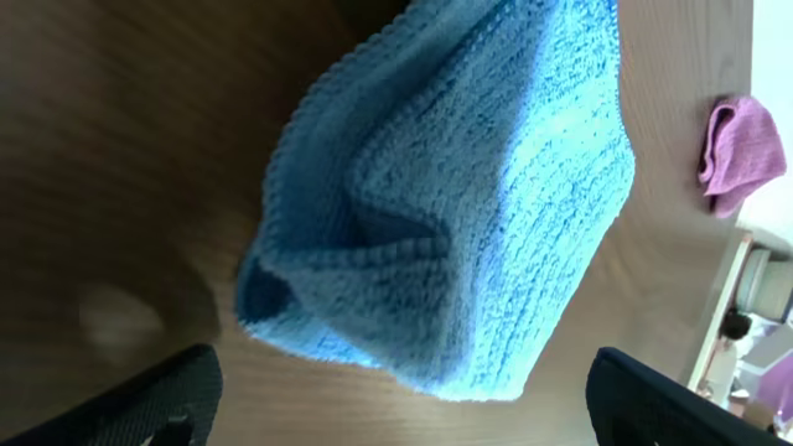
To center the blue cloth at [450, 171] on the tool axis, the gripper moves 1.3cm right and 4.0cm up.
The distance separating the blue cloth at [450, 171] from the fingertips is 4.9cm.
